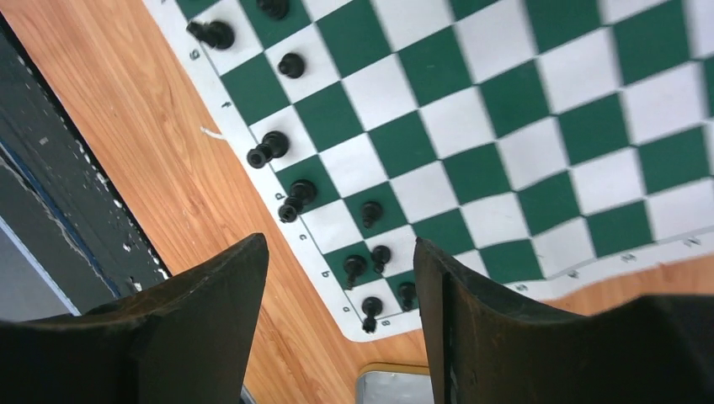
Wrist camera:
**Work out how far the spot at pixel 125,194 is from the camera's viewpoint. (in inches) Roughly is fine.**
12 in

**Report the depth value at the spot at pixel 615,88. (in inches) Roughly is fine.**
8 in

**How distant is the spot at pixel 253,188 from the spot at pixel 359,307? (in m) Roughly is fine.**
0.13 m

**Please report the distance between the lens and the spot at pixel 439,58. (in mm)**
216 mm

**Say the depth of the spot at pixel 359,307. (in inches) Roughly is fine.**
12 in

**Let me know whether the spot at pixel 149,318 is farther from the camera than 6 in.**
nope

